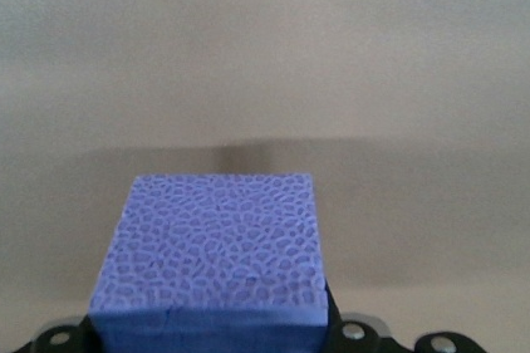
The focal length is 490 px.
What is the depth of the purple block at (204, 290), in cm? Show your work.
Physical size ≈ 5.7 cm
Edge pixels: (96, 290), (324, 290)
Size in pixels = 324 - 96 = 228 px
Distance from the camera = focal length * physical size / size in pixels = 490 * 5.7 / 228 = 12.2 cm
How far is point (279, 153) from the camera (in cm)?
21.2
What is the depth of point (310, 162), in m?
0.212
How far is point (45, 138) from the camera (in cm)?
21.4
